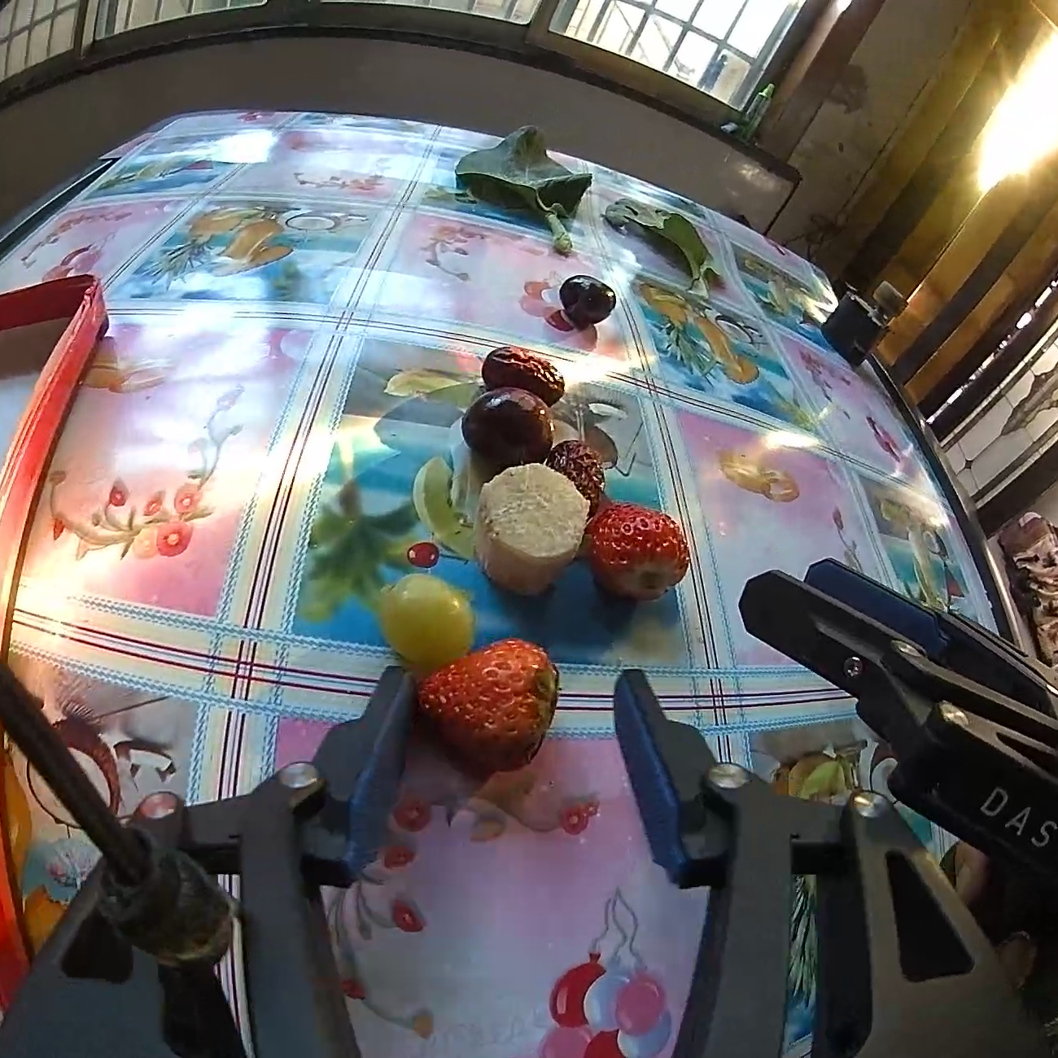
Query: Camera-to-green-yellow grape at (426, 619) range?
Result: Around 4.6 inches.
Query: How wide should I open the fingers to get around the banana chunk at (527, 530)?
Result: Around 1.2 inches.
